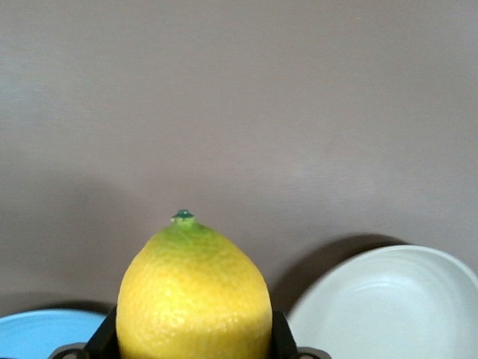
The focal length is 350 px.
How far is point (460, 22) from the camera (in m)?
0.269
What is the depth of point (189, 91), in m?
0.237
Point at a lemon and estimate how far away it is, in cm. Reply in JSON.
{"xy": [194, 314], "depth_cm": 11.6}
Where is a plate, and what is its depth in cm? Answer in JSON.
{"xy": [405, 307], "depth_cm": 28.5}
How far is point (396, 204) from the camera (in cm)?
28.2
